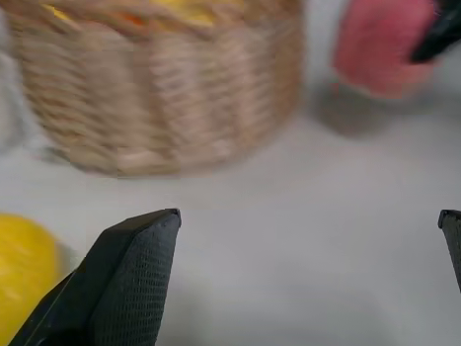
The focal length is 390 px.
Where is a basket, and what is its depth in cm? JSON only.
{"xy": [157, 104], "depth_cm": 21.2}
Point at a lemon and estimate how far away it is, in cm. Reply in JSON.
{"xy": [0, 283], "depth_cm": 14.1}
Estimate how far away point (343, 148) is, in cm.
26.9
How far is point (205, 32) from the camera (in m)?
0.198
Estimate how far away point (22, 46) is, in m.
0.195
